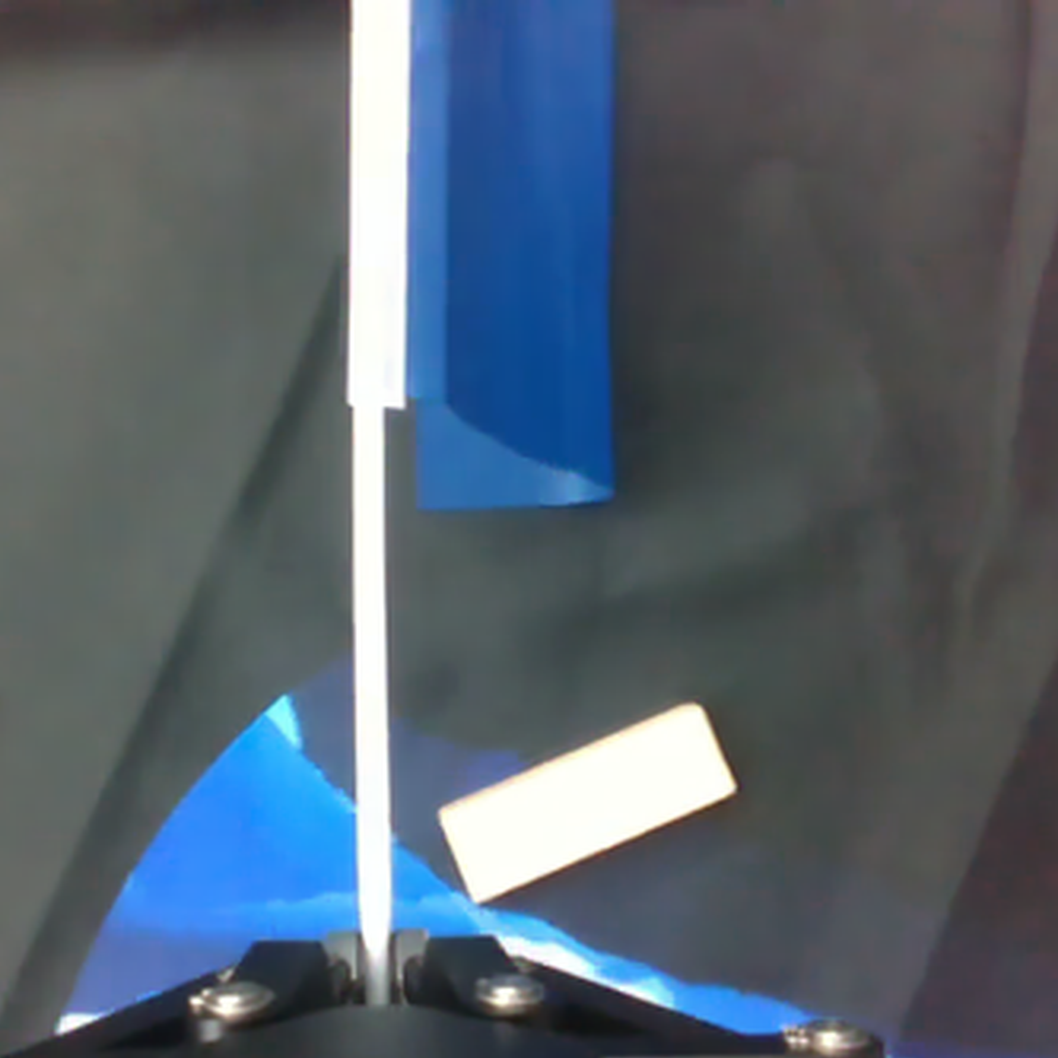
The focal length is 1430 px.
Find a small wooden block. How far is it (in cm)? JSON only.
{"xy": [592, 799], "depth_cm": 37.9}
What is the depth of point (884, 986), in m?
0.388
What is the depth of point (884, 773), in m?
0.392
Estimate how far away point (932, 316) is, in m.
0.402
